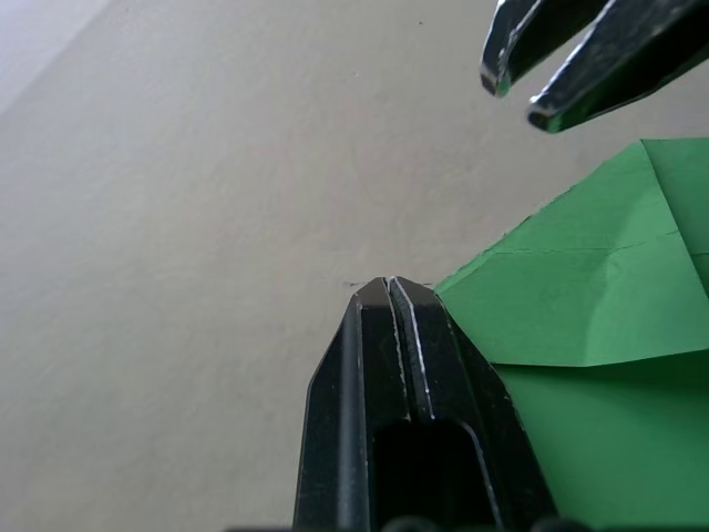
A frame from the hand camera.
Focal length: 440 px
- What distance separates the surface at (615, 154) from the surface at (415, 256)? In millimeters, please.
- approximately 65 millimeters
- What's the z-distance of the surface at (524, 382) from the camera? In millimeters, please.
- approximately 87 millimeters
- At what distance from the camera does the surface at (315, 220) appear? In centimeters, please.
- approximately 11.7 centimeters
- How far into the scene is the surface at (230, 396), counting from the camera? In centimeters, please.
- approximately 9.4 centimeters
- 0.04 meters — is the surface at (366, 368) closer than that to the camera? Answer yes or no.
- no
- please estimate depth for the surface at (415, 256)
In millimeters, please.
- approximately 108 millimeters
